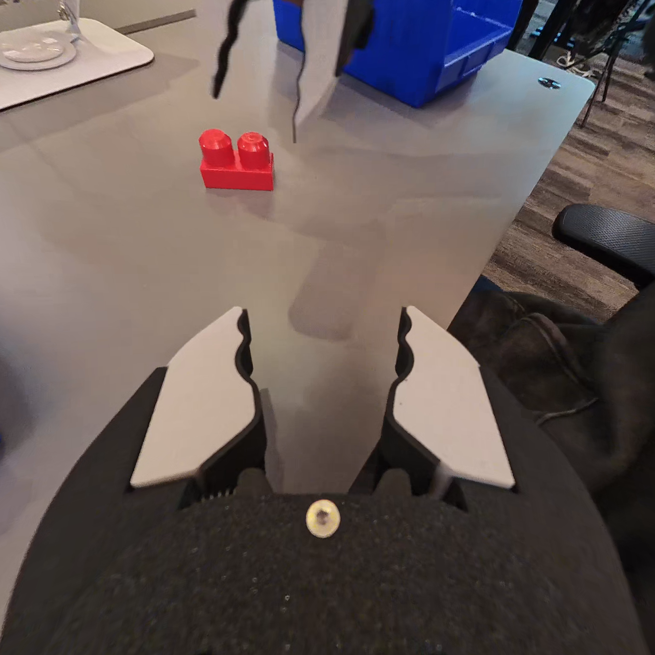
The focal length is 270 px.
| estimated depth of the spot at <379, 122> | 0.340m |
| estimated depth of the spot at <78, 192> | 0.243m |
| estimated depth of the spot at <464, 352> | 0.095m |
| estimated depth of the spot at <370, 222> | 0.257m |
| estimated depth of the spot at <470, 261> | 0.245m |
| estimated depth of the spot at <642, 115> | 2.041m |
